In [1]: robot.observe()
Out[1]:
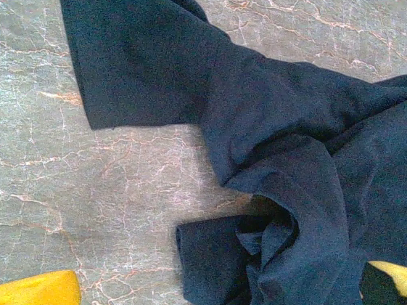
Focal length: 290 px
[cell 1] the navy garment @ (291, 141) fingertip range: 16.1 cm
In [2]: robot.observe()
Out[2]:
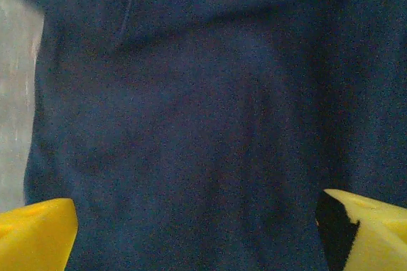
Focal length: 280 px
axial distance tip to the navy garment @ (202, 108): 7.4 cm
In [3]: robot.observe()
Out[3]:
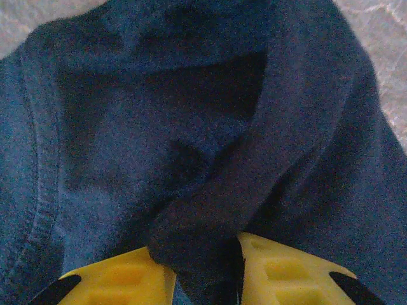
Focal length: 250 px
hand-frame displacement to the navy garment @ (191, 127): 0.4 cm to the left, 4.3 cm up and 1.0 cm forward
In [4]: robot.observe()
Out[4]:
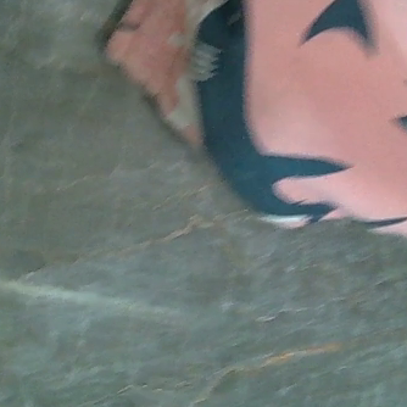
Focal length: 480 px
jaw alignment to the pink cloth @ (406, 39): 8.1 cm to the right and 2.7 cm up
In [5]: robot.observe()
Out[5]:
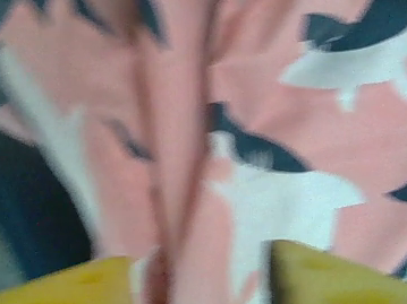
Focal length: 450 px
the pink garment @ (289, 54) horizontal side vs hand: right
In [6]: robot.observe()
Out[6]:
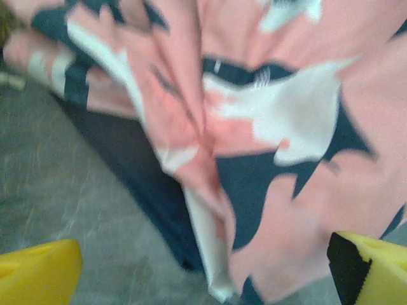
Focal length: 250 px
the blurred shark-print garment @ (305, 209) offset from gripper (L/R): 4.1 cm to the right
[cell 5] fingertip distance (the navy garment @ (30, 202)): 13.1 cm
